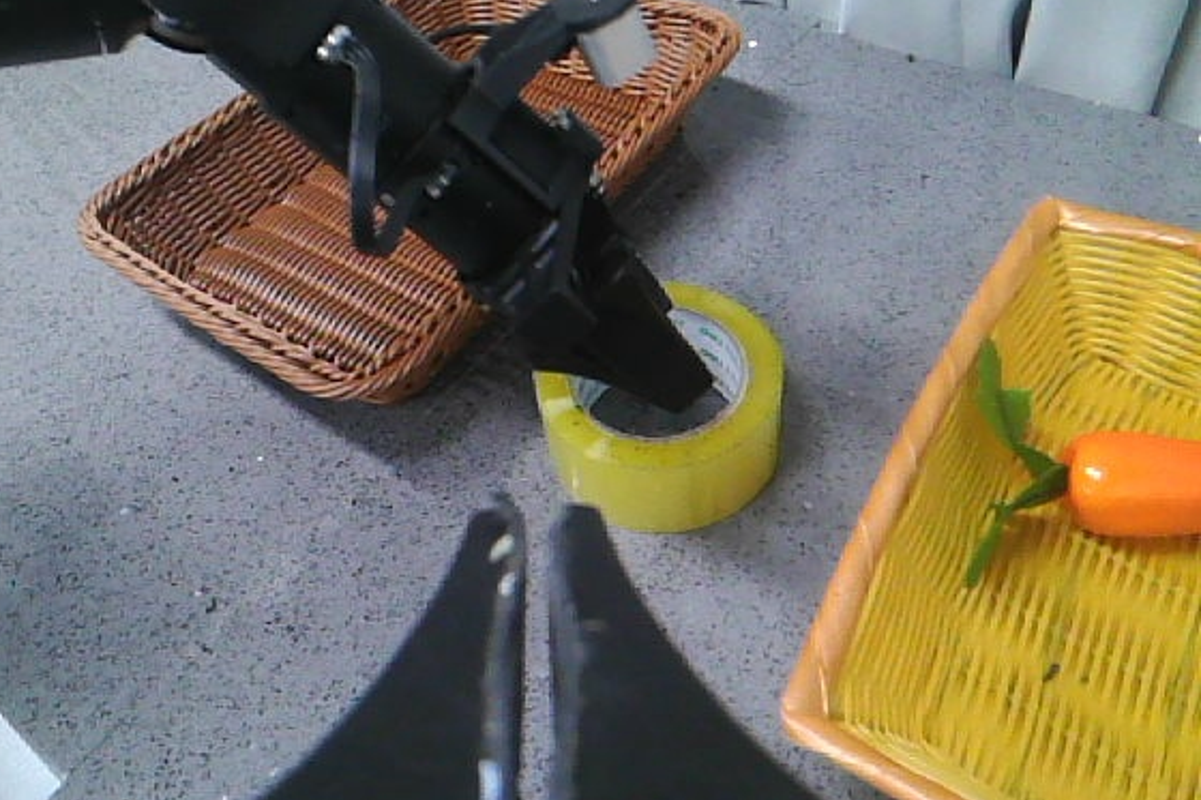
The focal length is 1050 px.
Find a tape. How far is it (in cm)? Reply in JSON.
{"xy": [659, 475], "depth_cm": 44.1}
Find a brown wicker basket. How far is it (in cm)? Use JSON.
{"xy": [226, 221], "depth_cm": 63.3}
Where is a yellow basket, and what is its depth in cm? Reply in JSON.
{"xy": [1032, 700], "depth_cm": 38.5}
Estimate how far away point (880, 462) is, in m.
0.474
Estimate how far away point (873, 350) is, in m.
0.519
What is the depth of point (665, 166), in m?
0.639
